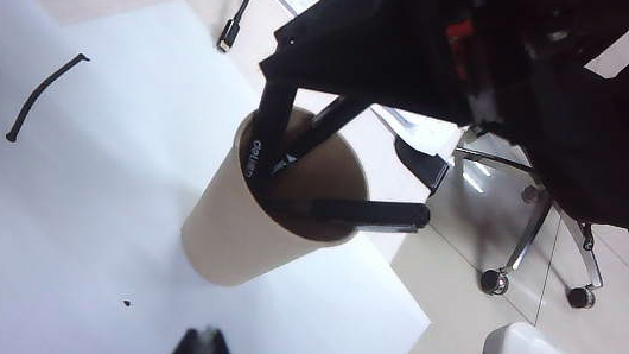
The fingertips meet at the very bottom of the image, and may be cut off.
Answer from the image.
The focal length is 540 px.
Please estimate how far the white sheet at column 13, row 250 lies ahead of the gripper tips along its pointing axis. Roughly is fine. 14 cm from the fingertips.
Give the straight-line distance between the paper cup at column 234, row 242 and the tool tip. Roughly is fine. I'd put it at 17 cm.
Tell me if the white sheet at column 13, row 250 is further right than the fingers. no
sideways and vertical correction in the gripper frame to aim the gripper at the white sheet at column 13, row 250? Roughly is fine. You'd move 11 cm to the left and 10 cm down.
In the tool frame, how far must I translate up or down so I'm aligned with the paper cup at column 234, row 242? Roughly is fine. In the gripper's own frame, the vertical correction needed to align with the paper cup at column 234, row 242 is 10 cm down.
